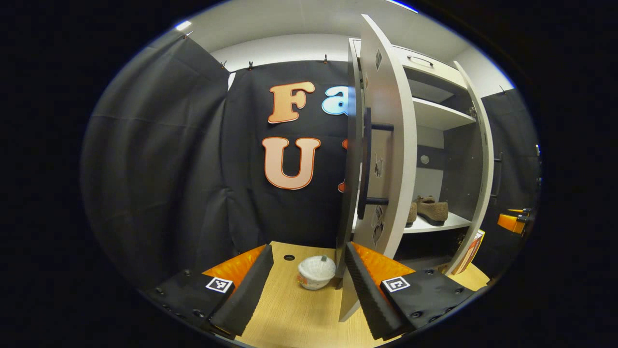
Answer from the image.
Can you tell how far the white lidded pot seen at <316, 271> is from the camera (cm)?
41.3 cm or so.
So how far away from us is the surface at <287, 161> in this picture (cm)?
Maybe 83.4 cm.
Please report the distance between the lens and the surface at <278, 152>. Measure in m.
It's roughly 0.831 m from the lens.
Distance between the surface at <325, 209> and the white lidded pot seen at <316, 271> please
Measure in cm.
Just about 45.8 cm.
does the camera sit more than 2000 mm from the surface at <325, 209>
No.
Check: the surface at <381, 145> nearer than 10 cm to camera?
No.
